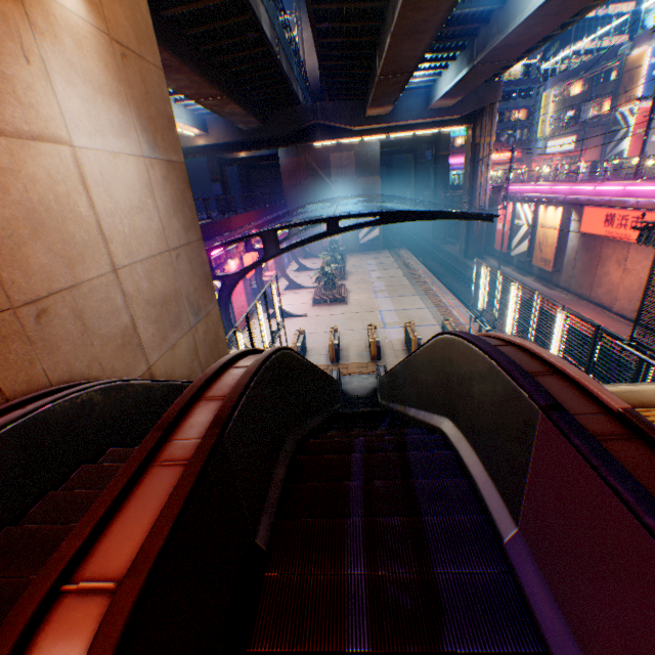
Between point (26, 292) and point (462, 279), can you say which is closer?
point (26, 292)

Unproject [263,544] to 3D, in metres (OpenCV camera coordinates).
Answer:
(-0.40, 1.36, 2.05)

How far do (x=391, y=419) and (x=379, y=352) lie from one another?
30.5ft

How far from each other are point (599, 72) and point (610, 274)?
33.1 metres

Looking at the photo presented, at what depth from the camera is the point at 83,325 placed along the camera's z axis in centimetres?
385

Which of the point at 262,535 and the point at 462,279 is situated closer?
the point at 262,535

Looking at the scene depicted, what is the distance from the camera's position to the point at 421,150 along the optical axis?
180 ft

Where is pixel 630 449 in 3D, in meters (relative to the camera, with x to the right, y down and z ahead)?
(1.24, 0.50, 1.33)

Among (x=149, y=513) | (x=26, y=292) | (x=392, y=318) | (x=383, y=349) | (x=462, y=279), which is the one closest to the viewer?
(x=149, y=513)

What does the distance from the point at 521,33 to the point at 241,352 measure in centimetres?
2028

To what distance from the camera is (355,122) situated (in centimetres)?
2953

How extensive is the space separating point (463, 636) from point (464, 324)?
1971 centimetres

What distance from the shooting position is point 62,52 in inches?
150

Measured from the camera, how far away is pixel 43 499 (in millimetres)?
2674

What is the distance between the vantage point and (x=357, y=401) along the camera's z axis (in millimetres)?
13656

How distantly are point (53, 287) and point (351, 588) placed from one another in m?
3.96

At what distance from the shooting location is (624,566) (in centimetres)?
111

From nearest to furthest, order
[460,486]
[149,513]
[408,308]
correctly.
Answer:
[149,513], [460,486], [408,308]

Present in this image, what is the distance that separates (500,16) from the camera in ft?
50.0

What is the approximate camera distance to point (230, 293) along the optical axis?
1554cm

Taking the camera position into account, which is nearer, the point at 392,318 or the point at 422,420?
the point at 422,420

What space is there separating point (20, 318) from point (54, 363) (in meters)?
0.57

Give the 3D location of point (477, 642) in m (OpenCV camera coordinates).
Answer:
(0.72, 1.51, 1.57)
